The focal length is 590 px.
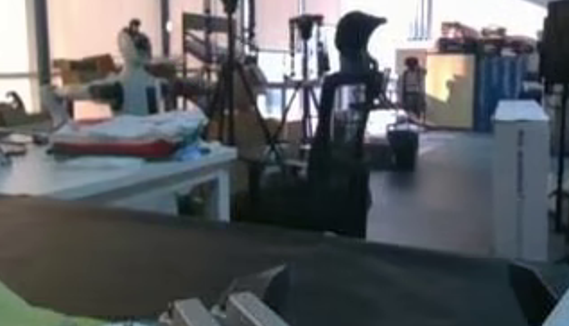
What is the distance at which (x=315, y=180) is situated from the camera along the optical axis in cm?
209.5

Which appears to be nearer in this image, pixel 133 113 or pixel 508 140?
pixel 508 140

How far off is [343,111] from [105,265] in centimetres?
155.3

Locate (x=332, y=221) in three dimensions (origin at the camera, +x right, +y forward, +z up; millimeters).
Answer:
(181, 2146, -210)

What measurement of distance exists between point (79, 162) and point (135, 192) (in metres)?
0.152

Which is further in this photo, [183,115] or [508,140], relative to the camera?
[183,115]

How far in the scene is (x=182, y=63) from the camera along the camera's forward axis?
5.396m

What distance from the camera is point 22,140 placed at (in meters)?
1.599

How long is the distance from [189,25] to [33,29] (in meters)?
1.396

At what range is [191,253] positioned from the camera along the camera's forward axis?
2.242ft

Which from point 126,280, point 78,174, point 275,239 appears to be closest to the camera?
point 126,280

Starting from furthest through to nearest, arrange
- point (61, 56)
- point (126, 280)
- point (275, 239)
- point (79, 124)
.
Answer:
point (61, 56) > point (79, 124) > point (275, 239) > point (126, 280)

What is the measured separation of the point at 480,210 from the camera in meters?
3.803

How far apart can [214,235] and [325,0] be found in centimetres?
749.6

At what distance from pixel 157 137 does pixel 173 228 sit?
0.537 m

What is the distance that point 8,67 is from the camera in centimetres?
430.9

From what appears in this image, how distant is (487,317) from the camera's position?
19.28 inches

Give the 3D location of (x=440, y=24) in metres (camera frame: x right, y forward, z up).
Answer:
(2.103, 7.690, 1.870)

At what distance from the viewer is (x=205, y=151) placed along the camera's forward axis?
4.608ft

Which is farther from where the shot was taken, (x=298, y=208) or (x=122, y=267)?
(x=298, y=208)

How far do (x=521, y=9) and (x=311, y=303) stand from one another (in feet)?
25.168

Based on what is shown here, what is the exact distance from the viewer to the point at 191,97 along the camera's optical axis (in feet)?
14.604

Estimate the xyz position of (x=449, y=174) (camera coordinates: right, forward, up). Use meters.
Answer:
(1.401, 4.878, -0.101)
